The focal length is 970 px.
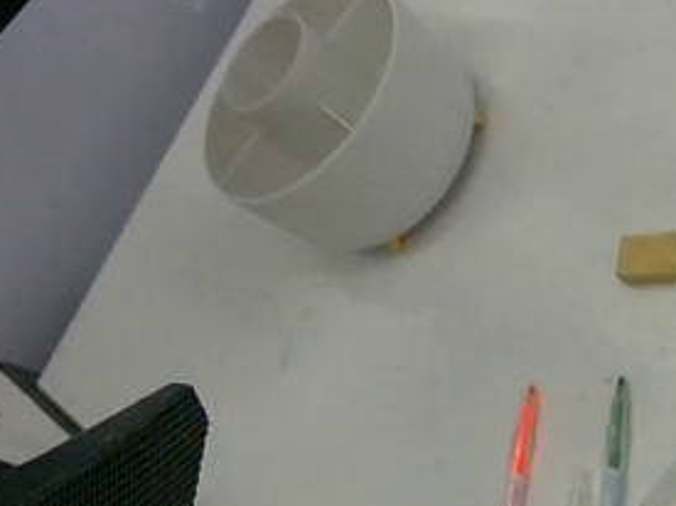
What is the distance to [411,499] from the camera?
1.635 ft

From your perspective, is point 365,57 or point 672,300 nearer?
point 672,300

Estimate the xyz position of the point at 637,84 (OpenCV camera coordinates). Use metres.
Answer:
(0.161, -0.091, 0.505)

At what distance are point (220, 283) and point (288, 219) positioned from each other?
164 mm

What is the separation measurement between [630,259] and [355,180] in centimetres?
15.2

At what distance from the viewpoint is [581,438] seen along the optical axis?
1.449 ft

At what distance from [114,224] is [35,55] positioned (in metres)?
0.155

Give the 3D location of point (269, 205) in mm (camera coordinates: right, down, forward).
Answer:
(-35, -26, 532)

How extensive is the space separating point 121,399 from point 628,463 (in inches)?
16.33

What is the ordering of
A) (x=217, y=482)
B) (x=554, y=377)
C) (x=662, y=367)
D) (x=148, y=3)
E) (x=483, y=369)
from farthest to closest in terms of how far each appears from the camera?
(x=148, y=3) → (x=217, y=482) → (x=483, y=369) → (x=554, y=377) → (x=662, y=367)

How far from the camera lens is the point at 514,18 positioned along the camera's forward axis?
23.46 inches

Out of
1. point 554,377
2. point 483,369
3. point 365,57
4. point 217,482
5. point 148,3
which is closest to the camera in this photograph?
point 554,377

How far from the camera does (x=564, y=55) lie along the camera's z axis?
552 mm

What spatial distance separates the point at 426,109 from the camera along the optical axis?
52.2 cm

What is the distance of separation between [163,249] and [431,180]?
0.293 metres

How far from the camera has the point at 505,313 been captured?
0.505 m

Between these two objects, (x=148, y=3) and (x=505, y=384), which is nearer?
(x=505, y=384)

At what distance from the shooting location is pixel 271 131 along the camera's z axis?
1.790 ft

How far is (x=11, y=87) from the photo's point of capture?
797 mm

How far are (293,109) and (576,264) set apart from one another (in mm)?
172

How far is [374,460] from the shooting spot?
527 mm

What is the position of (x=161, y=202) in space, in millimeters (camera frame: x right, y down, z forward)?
(-137, -40, 798)

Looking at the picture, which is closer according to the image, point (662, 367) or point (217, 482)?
point (662, 367)
